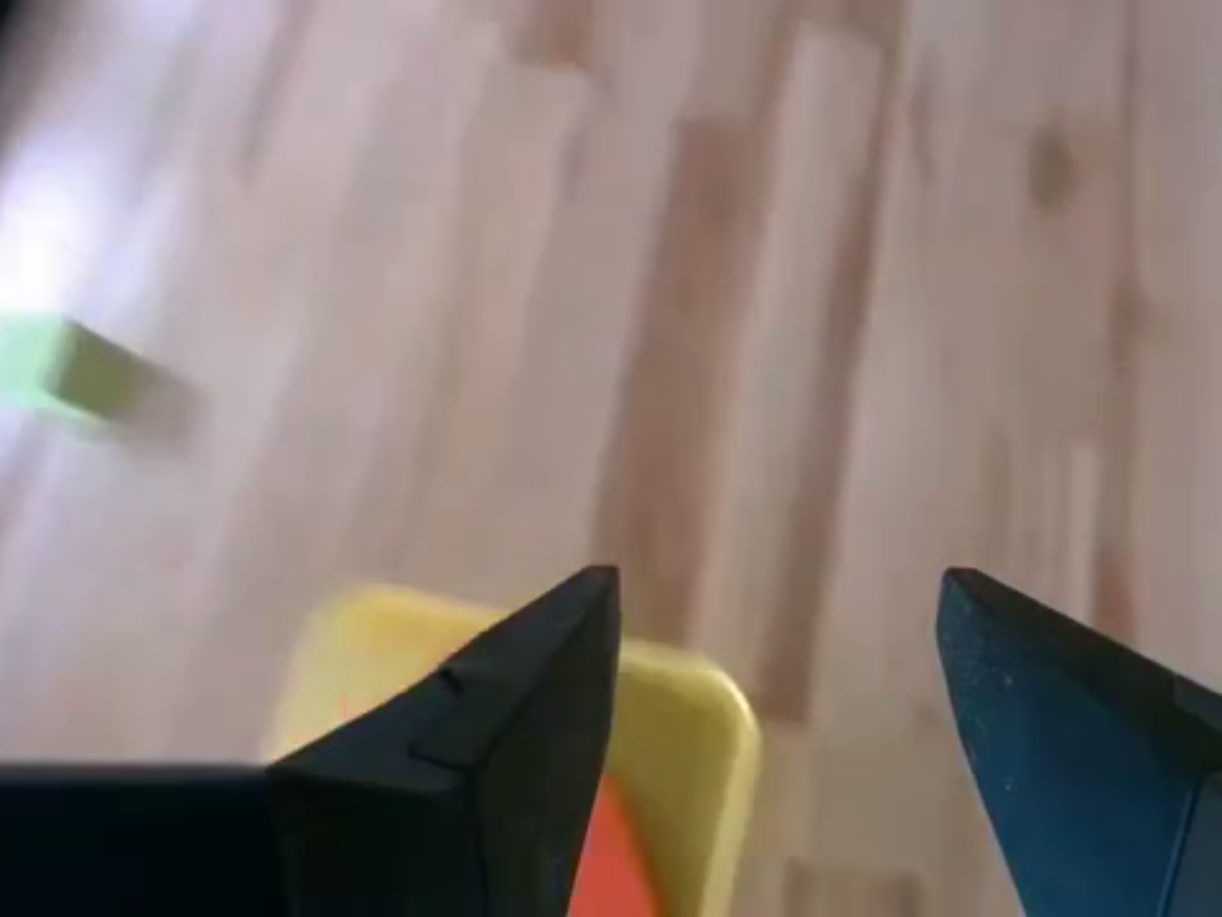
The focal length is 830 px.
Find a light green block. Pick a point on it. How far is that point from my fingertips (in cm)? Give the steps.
Where the fingertips would meet: pixel (794, 610), depth ≈ 11.0 cm
Light green block: pixel (59, 368), depth ≈ 30.6 cm
Ahead = object depth - fingertip depth = 30.6 - 11.0 = 19.6 cm
Right of the fingertips ≈ -25.8 cm
Down from the fingertips ≈ -5.6 cm
Straight-line distance = √(ahead² + right² + down²) = √(19.6² + (-25.8)² + (-5.6)²) = 32.9 cm
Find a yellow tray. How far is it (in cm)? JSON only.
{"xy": [681, 760], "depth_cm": 27.3}
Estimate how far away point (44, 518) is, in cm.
31.3
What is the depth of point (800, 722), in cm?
27.4
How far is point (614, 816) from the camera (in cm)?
25.8
